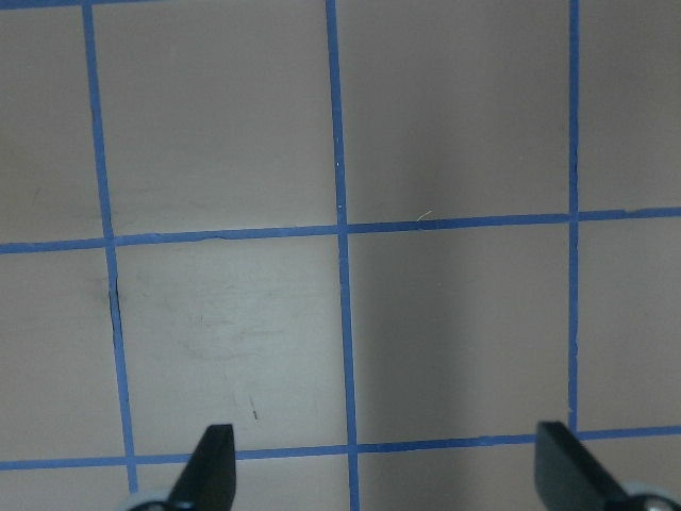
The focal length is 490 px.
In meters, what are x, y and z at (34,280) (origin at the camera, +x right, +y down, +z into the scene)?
(-0.323, 0.027, 0.511)

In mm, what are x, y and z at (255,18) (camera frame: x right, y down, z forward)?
(-88, -234, 488)

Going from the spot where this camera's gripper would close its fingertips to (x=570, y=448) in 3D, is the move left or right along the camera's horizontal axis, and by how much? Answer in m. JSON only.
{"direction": "right", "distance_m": 0.046}

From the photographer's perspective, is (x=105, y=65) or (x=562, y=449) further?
(x=105, y=65)

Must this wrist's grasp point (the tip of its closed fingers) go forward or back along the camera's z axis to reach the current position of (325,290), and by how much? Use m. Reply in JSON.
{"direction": "forward", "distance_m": 0.356}

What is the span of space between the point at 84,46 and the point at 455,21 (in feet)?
1.22

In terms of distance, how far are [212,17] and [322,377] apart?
0.38m

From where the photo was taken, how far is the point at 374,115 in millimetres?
499

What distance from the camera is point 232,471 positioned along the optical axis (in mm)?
143

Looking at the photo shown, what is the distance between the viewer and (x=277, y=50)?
0.49m

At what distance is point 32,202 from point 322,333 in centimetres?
32.8

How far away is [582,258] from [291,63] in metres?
0.36

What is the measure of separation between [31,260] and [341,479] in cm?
40.2

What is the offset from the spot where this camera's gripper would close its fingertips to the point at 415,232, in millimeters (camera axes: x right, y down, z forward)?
(61, -81, 351)

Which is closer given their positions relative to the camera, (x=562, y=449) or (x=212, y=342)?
(x=562, y=449)

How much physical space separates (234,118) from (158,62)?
0.09m

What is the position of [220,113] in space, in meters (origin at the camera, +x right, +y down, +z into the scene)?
(-0.125, -0.143, 0.497)

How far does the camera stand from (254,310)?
51.8 cm

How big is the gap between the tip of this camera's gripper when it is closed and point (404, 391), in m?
0.38

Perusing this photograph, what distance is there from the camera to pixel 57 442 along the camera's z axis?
0.53 m

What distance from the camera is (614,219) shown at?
0.51 m

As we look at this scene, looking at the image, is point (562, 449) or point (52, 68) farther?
point (52, 68)

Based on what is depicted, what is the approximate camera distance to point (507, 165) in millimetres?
506

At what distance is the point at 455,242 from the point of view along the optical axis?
0.51 metres

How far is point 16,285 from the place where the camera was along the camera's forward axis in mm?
512
